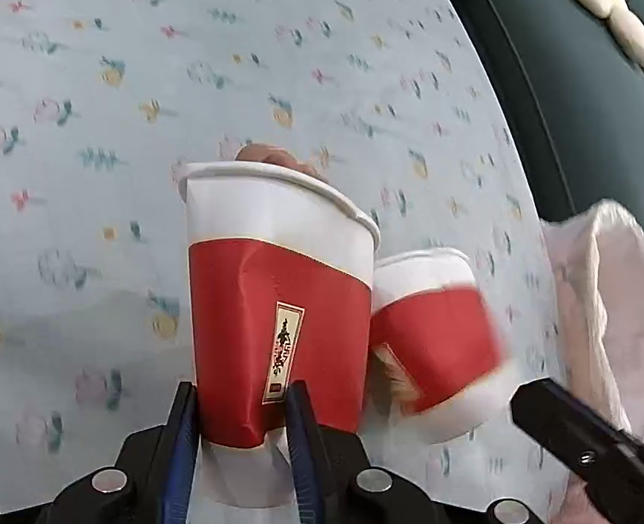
What is the true 3D distance from pixel column 490, row 115 to pixel column 299, row 33?
A. 8.5 cm B. 12.4 cm C. 5.9 cm D. 17.9 cm
D
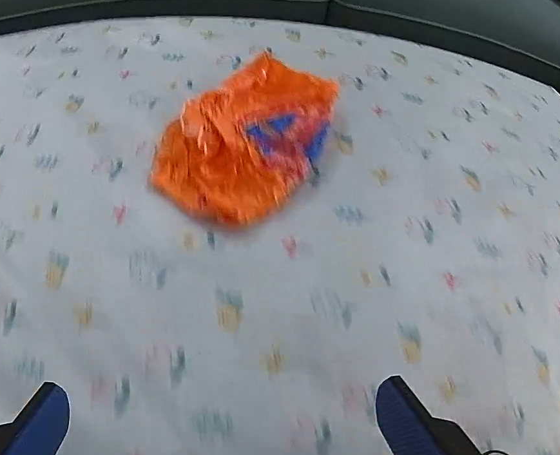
What is the true 3D distance from pixel column 347, row 423 to pixel column 531, row 392?
A. 24.9 cm B. 51.0 cm C. 5.9 cm D. 12.1 cm
D
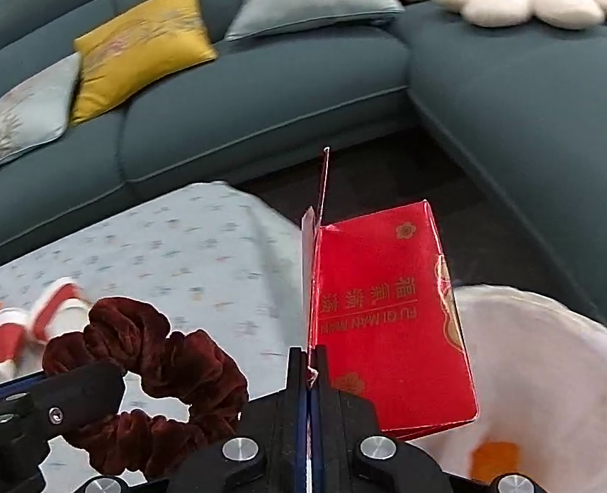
What is the true 3D distance from pixel column 11, row 16 to pixel column 535, row 111?
A. 304.4 cm B. 162.9 cm
B
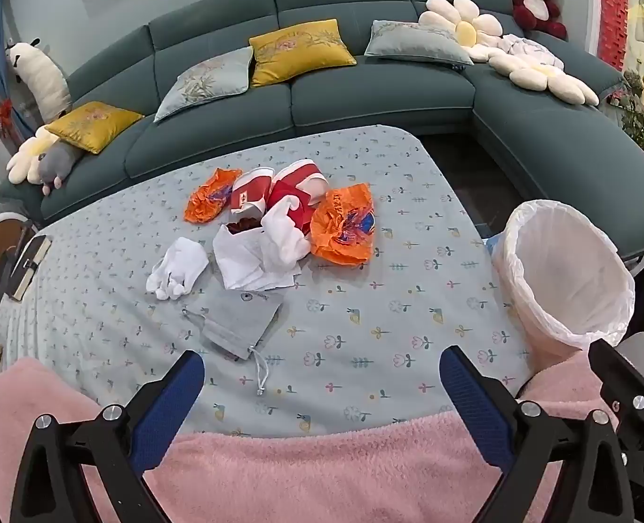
What is the true 3D distance from pixel column 438, row 114 to pixel column 323, row 56?
A. 32.0 cm B. 49.5 cm C. 20.7 cm D. 76.6 cm
B
